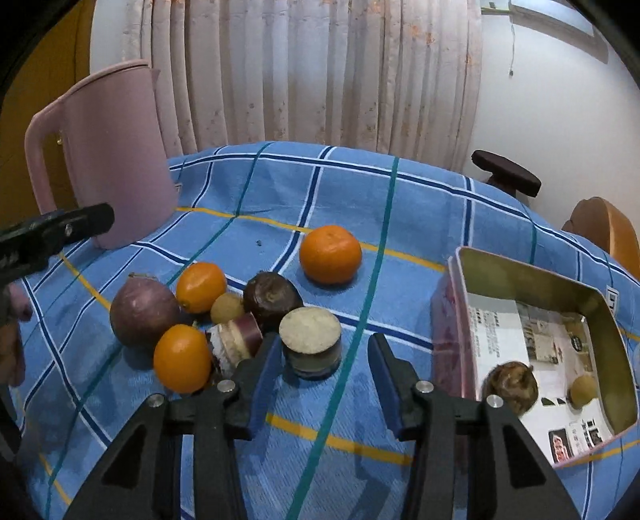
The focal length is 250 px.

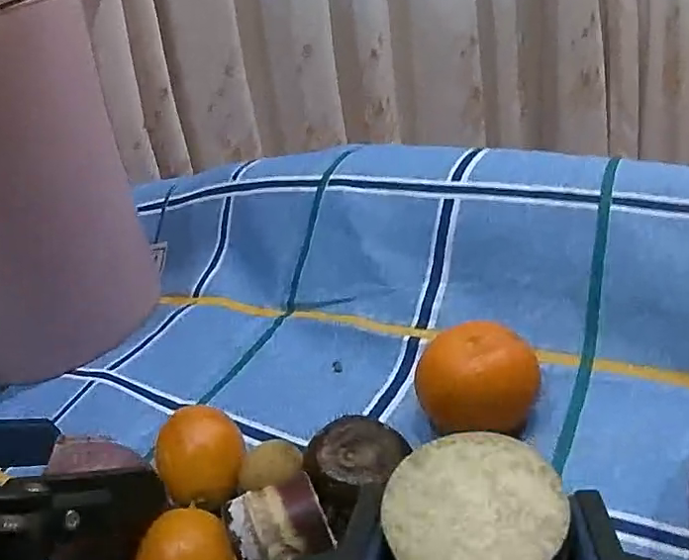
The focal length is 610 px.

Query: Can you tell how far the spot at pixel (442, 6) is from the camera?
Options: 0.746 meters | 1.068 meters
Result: 1.068 meters
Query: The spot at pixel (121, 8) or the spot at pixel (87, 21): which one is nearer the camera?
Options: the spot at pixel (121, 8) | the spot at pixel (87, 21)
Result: the spot at pixel (87, 21)
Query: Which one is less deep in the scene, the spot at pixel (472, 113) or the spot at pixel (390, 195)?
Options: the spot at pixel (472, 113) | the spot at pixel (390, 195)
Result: the spot at pixel (390, 195)
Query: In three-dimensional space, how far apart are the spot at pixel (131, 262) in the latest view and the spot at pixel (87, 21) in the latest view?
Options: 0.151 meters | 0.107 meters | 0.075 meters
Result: 0.151 meters
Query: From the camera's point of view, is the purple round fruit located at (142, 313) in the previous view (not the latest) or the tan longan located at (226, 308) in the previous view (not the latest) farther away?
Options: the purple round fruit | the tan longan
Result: the tan longan
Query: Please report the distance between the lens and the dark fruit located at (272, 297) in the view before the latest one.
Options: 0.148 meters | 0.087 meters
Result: 0.148 meters
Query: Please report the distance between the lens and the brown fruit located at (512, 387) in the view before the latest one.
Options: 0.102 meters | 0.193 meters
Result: 0.102 meters
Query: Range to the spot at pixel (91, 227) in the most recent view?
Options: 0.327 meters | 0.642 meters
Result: 0.327 meters
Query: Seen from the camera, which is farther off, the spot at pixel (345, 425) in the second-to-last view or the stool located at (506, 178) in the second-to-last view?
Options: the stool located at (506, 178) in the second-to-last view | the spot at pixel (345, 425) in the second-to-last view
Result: the stool located at (506, 178) in the second-to-last view
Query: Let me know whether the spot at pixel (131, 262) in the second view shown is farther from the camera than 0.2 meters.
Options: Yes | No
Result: Yes
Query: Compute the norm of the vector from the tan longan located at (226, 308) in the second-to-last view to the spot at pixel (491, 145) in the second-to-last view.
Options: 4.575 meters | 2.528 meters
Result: 2.528 meters
